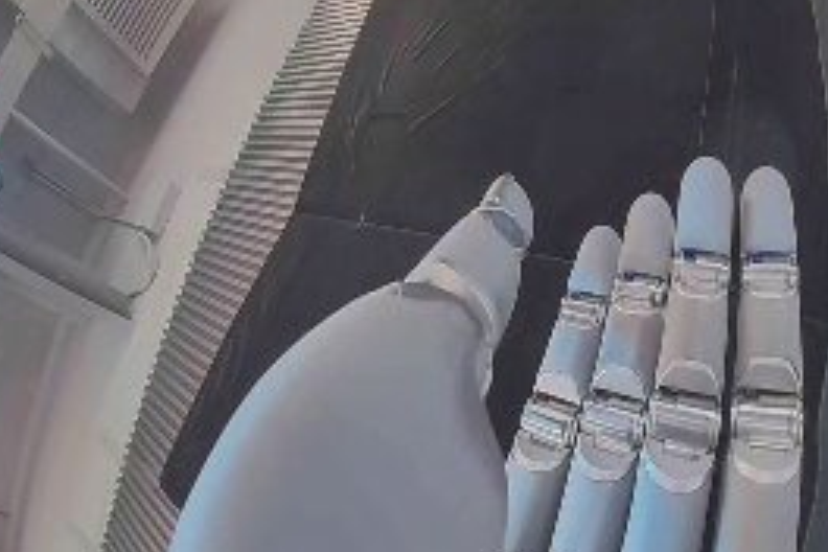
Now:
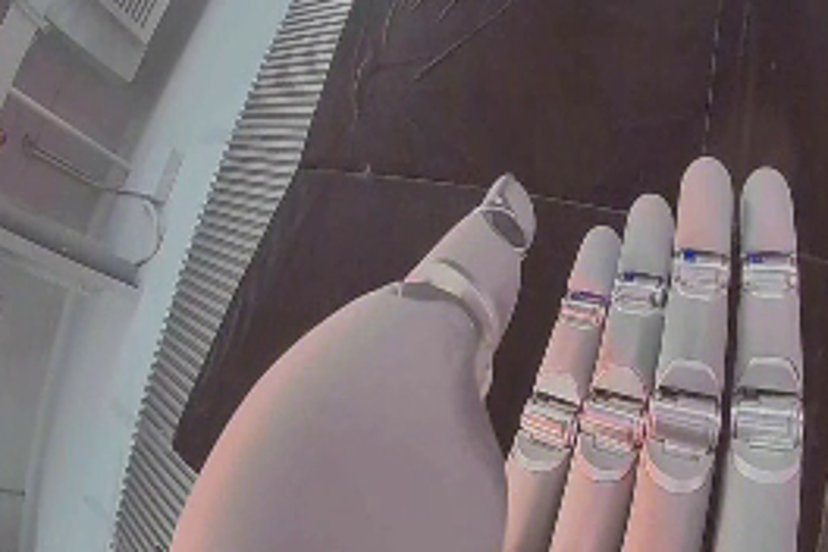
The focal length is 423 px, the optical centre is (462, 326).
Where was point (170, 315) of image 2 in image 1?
[162, 350]
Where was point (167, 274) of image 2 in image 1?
[160, 308]
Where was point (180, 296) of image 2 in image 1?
[172, 331]
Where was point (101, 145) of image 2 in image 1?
[100, 174]
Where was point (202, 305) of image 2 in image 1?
[193, 343]
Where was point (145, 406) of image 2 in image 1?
[133, 439]
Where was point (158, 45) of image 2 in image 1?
[160, 78]
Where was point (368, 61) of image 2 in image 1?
[365, 110]
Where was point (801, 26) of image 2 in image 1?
[789, 83]
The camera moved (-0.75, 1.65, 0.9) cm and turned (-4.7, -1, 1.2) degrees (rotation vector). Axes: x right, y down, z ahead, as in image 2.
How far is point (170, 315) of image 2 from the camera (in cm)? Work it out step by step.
Match in image 1: (162, 350)
Lens distortion: too large to triangulate
Depth ≈ 139.2 cm
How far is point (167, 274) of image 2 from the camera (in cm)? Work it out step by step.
Match in image 1: (160, 308)
Lens distortion: too large to triangulate
Depth ≈ 145.8 cm
